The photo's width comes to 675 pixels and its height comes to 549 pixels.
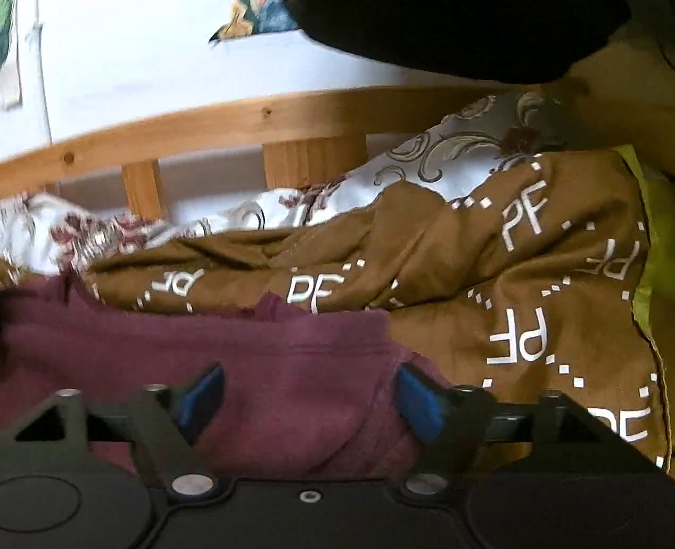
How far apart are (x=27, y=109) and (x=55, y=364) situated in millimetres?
489

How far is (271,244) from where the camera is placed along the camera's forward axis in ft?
0.919

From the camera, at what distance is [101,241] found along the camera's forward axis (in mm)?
418

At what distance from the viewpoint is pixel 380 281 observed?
20.4cm

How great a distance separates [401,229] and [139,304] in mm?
180

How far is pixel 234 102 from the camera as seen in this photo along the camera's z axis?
15.93 inches

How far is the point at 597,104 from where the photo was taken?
326 mm

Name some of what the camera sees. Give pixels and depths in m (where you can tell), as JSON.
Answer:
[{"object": "brown blanket", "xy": [546, 280], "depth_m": 0.178}, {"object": "maroon garment", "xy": [200, 360]}]

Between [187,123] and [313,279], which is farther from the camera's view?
[187,123]

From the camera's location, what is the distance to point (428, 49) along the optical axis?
201mm

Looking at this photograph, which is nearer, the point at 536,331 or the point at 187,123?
the point at 536,331

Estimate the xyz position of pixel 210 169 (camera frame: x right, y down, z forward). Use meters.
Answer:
(-0.154, -0.128, 0.459)

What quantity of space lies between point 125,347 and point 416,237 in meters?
0.188

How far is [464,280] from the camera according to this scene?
19.9 cm

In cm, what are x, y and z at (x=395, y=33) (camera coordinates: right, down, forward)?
(3.4, -13.5, 19.4)

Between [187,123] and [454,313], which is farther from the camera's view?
[187,123]

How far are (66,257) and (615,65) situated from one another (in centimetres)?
65.9

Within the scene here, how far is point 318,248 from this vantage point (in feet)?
0.840
